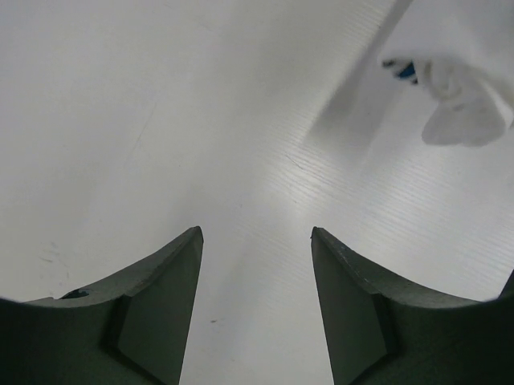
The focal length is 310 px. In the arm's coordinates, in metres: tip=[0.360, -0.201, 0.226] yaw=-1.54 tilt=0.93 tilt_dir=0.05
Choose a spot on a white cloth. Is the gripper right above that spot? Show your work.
White cloth: at (458, 44)
Going straight down, the gripper lands at: (265, 228)
Offset right in the image ≈ 0.215 m
Offset up in the image ≈ 0.204 m
Image right, in the arm's axes = (cos(yaw), sin(yaw)) = (cos(-1.54), sin(-1.54)) = (0.031, -1.000)
Image up, in the arm's axes = (-sin(yaw), cos(yaw)) = (1.000, 0.031)
Move = offset right * image right + offset up * image up = 0.215 * (0.031, -1.000) + 0.204 * (1.000, 0.031) = (0.211, -0.209) m
New position = tip + move = (0.360, -0.201) + (0.211, -0.209) = (0.571, -0.410) m
Distance to move = sqrt(0.211^2 + (-0.209)^2) = 0.297 m
Lined up (within 0.02 m)? 0.297 >= 0.02, so no
